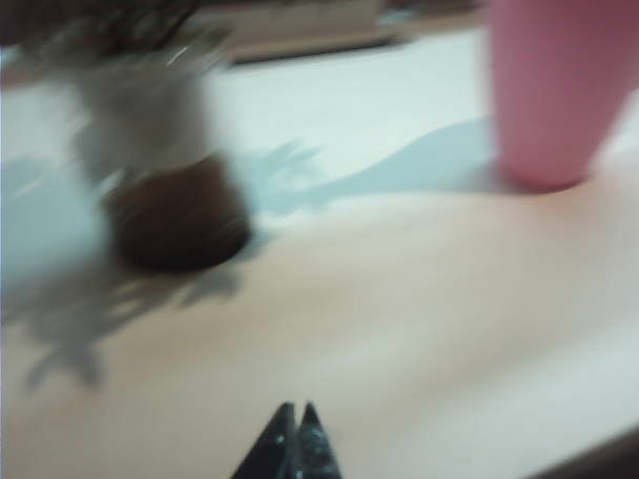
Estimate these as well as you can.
<question>Along the tool's pointing axis, how far past the tip is the potted plant?</question>
<answer>193 mm</answer>
<question>Give me the side offset to the potted plant, measured from the fingertips.</question>
<answer>left: 95 mm</answer>
